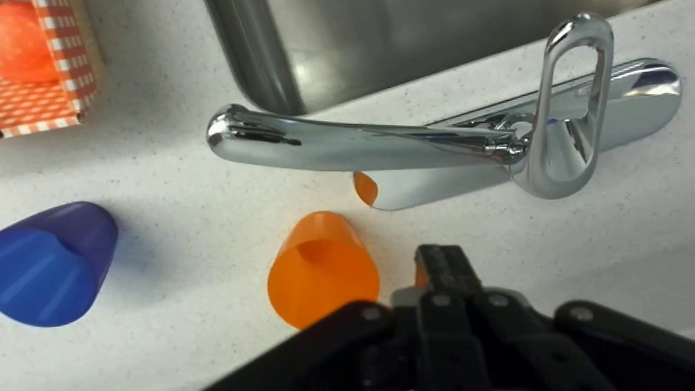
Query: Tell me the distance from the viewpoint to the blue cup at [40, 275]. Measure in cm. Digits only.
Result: 33.2
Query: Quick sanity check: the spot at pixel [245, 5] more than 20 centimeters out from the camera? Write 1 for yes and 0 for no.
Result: 1
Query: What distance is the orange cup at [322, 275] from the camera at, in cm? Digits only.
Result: 37.1
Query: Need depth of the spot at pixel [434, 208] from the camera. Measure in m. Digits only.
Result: 0.418
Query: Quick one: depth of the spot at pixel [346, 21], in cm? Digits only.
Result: 39.0
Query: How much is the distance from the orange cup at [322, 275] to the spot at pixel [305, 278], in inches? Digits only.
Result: 0.5
